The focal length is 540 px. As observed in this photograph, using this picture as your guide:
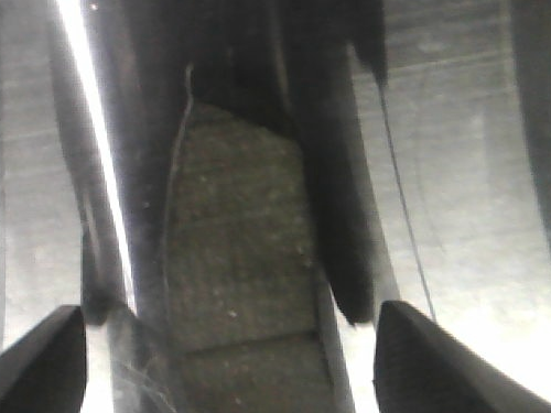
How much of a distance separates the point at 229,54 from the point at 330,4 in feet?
0.074

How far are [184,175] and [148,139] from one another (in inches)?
0.45

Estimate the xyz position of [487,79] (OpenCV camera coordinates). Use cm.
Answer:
(4.5, -2.7, 12.2)

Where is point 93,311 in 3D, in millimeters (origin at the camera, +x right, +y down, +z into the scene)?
(-43, 25, 127)

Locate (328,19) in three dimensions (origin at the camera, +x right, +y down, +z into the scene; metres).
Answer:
(0.011, -0.038, 0.113)

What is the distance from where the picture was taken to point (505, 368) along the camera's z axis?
11.5 cm

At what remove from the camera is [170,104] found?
11.4 cm

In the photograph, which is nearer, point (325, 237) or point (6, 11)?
point (6, 11)

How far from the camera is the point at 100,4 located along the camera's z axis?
107 millimetres

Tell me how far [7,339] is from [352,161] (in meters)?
0.092

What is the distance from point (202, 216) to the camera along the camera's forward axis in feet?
0.387

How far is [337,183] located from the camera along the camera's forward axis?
12.4 centimetres

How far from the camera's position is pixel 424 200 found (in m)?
0.128

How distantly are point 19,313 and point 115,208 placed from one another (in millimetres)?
35

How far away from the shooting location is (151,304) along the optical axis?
127mm

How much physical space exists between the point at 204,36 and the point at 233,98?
0.54 inches

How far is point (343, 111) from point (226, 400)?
70 mm

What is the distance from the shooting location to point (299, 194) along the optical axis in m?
0.119

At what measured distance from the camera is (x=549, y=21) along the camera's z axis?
0.390 ft

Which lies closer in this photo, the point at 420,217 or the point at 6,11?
the point at 6,11
